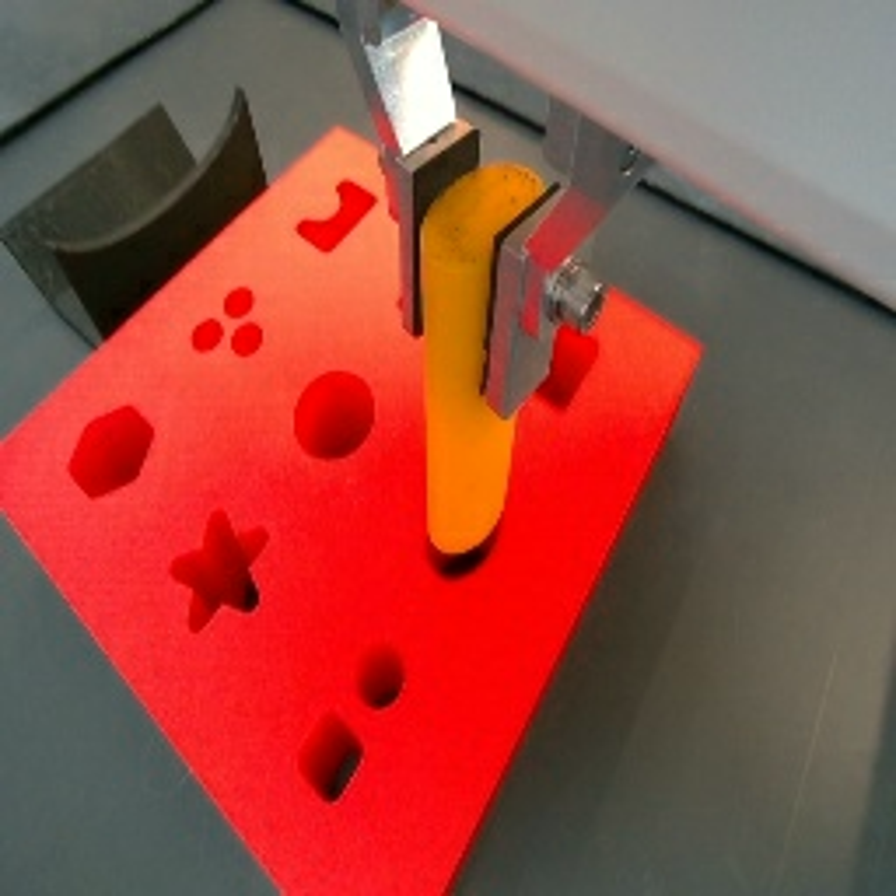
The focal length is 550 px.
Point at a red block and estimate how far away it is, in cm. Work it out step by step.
Pixel: (243, 544)
Opposite edges: (79, 372), (559, 655)
Apparent span = sqrt((559 - 79)^2 + (655 - 372)^2) = 557 px
Actual span: about 23.0 cm
Distance from the camera = focal length * actual span / apparent span = 550 * 23.0 / 557 = 22.7 cm
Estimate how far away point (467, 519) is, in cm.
18.4
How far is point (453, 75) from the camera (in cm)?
42.4
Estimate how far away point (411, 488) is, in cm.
22.1
